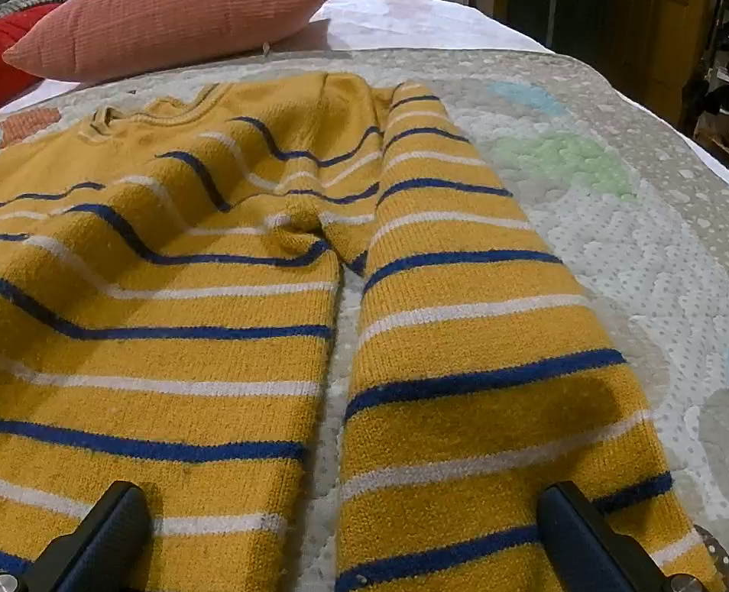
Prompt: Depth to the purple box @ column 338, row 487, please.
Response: I don't see a purple box.

